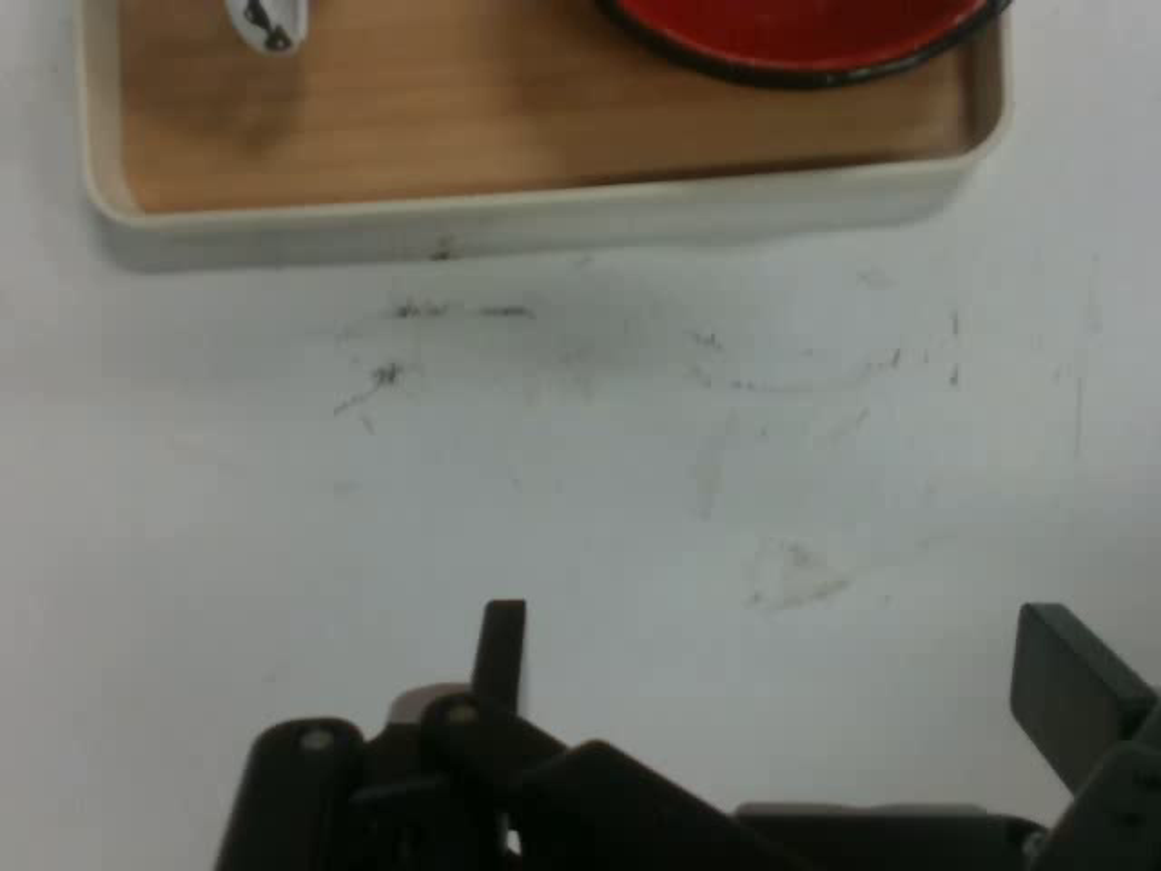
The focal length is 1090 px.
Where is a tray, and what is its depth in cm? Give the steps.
Pixel: (429, 113)
Edge pixels: (82, 123), (1002, 123)
Size in the image = 1002 - 82 = 920 px
Real size ~ 30.5 cm
Depth = focal length * real size / size in the image = 1090 * 30.5 / 920 = 36.1 cm
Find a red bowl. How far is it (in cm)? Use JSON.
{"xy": [788, 44], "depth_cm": 35.0}
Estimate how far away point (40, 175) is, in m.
0.392
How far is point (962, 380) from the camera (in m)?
0.363
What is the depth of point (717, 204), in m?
0.370
